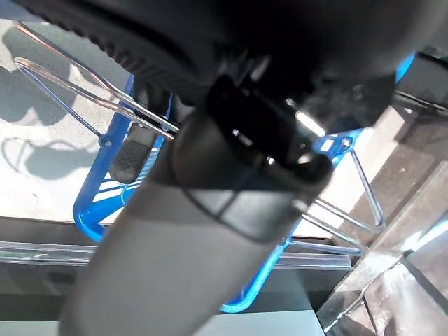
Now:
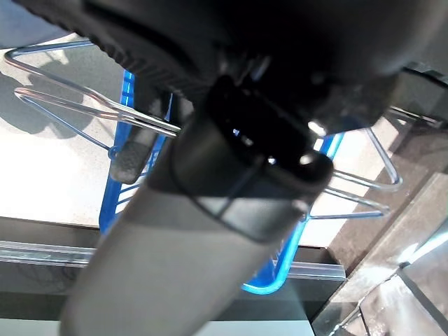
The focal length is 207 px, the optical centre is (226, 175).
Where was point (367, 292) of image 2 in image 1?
[371, 280]
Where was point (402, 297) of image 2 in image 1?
[406, 284]
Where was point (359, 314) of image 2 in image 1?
[362, 302]
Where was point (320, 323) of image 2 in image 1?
[324, 312]
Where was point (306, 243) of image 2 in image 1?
[308, 234]
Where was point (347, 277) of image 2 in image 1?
[353, 266]
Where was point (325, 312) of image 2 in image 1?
[330, 301]
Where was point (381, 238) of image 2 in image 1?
[386, 227]
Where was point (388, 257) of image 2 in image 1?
[392, 245]
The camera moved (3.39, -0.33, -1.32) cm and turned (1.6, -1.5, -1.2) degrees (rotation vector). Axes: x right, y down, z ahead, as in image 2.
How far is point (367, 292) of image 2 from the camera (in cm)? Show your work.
Same point in image 1: (371, 280)
Lens distortion: small
Corrected for the turn = (371, 280) rotated by (-1.6, 1.5, 1.2) degrees = (379, 293)
Shift in x = 379 - 367 = 12 px
Pixels from centre = 379 - 226 = 153 px
Depth = (focal length · move right - pixels from centre · move ahead) / shift = (207 · 3.39 - 153 · (-1.32)) / 12 = (701.73 - (-201.96)) / 12 = 903.69 / 12 = 75.3 cm
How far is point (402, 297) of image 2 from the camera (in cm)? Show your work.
Same point in image 1: (406, 284)
Lens distortion: too large to triangulate
Estimated depth ≈ 67.2 cm
